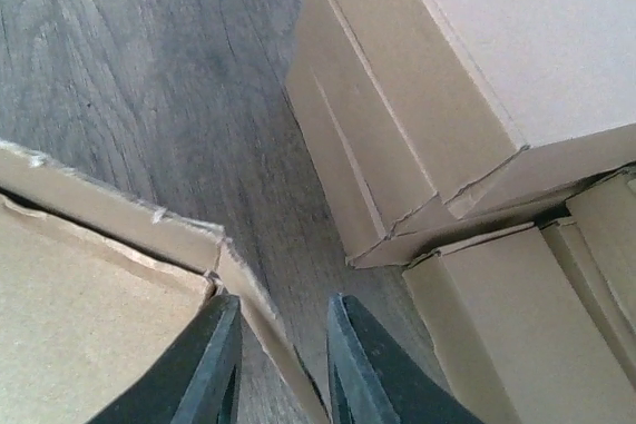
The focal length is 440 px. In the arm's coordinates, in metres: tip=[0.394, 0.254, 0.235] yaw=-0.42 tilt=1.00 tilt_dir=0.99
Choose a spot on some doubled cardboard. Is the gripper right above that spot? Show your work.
Doubled cardboard: at (563, 235)
Going straight down, the gripper lands at: (201, 388)
Gap right in the picture ≈ 0.263 m
Gap up in the picture ≈ 0.108 m
Picture right, in the arm's axes = (cos(yaw), sin(yaw)) = (cos(-0.42), sin(-0.42)) = (0.913, -0.408)
Picture up, in the arm's axes = (-sin(yaw), cos(yaw)) = (0.408, 0.913)
Move = gap right * picture right + gap up * picture up = 0.263 * (0.913, -0.408) + 0.108 * (0.408, 0.913) = (0.284, -0.009) m
Goal = tip + move = (0.394, 0.254) + (0.284, -0.009) = (0.678, 0.245) m
Length of the move = sqrt(0.284^2 + (-0.009)^2) = 0.284 m
Lined up (within 0.02 m)? 0.284 >= 0.02, so no
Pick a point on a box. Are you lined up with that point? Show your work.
Box: at (488, 8)
Going straight down, the gripper lands at: (201, 388)
Gap right in the picture ≈ 0.116 m
Gap up in the picture ≈ 0.167 m
Picture right, in the arm's axes = (cos(yaw), sin(yaw)) = (cos(-0.42), sin(-0.42)) = (0.913, -0.408)
Picture up, in the arm's axes = (-sin(yaw), cos(yaw)) = (0.408, 0.913)
Move = gap right * picture right + gap up * picture up = 0.116 * (0.913, -0.408) + 0.167 * (0.408, 0.913) = (0.174, 0.105) m
Goal = tip + move = (0.394, 0.254) + (0.174, 0.105) = (0.568, 0.359) m
Length of the move = sqrt(0.174^2 + 0.105^2) = 0.203 m
Lined up (within 0.02 m)? 0.203 >= 0.02, so no
